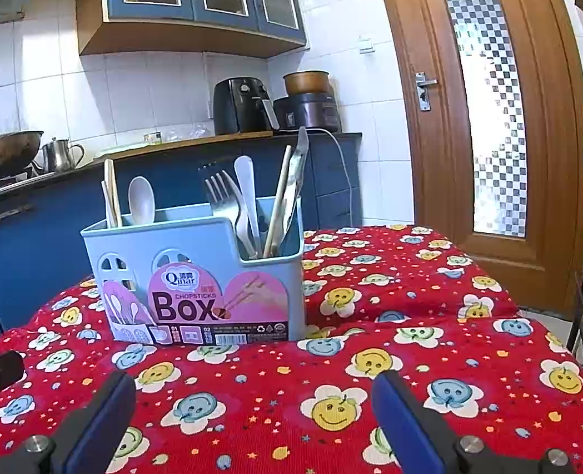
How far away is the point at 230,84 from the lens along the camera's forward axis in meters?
1.32

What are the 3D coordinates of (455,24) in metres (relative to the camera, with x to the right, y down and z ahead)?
(0.740, -0.951, 1.164)

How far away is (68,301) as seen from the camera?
379 millimetres

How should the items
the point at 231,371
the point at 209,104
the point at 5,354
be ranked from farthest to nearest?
the point at 209,104 > the point at 231,371 > the point at 5,354

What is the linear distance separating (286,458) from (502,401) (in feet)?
0.43

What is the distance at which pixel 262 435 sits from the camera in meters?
0.16

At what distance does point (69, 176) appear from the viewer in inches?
26.85

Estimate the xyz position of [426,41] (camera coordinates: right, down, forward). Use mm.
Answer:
(621, -889, 1266)

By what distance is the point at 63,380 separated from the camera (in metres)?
0.22

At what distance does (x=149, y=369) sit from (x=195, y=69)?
1.60m

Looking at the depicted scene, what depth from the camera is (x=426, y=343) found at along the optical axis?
0.748ft

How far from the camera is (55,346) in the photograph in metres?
0.27

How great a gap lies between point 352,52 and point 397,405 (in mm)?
1767

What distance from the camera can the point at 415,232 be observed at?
525 millimetres

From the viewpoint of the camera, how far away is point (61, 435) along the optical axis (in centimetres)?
6.0

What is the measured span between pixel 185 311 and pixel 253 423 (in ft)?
0.39

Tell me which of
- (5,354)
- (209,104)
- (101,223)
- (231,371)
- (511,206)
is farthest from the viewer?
(209,104)

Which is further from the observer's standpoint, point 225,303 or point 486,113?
point 486,113

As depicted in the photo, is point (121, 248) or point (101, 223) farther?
point (101, 223)

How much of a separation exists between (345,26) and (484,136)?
852 millimetres

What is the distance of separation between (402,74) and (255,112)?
0.70 m

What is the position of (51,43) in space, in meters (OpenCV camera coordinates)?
(-0.906, -0.824, 0.951)

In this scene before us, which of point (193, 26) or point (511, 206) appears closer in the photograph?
point (193, 26)
